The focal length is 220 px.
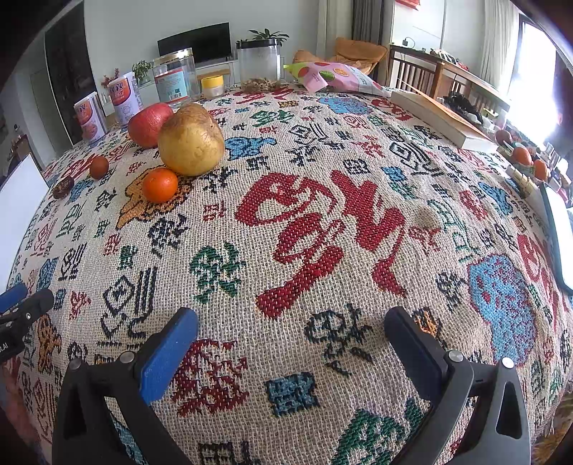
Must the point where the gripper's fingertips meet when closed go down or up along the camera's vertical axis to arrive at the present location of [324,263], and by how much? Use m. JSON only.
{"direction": "up", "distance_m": 0.026}

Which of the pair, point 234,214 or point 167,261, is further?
point 234,214

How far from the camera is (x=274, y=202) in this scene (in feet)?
0.527

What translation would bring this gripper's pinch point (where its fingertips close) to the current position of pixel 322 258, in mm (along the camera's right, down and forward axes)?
(19, -29, 2)

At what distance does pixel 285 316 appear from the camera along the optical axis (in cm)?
11.1

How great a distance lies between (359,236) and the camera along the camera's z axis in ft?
0.462

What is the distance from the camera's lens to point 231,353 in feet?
0.325

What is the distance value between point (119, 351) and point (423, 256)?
0.670ft

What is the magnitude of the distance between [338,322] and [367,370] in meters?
0.031

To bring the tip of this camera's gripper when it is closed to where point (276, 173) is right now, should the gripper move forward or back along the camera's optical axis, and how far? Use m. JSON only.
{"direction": "forward", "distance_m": 0.052}

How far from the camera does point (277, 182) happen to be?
17.5 cm

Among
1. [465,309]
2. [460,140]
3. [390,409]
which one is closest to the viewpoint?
[390,409]

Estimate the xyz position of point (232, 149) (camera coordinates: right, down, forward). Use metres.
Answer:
(-0.060, -0.102, 0.211)

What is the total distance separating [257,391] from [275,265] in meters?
0.071

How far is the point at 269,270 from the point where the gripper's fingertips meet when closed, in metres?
0.026

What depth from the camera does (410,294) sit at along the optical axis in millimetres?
114

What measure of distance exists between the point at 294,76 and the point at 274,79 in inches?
1.74

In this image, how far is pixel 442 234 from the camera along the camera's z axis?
0.456 ft

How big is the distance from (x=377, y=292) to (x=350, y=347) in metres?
0.035

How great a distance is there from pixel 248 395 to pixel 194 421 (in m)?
0.033

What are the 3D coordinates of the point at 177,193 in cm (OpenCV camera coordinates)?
(-9.7, -4.6, 17.2)

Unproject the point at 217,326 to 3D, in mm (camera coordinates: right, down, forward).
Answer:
(-38, 42, 107)

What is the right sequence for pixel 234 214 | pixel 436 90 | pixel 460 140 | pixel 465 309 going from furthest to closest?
pixel 436 90 → pixel 460 140 → pixel 234 214 → pixel 465 309

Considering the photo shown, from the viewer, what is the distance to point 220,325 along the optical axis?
10.7 centimetres

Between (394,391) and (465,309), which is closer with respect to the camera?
(394,391)

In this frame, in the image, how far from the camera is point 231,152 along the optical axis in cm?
20.8
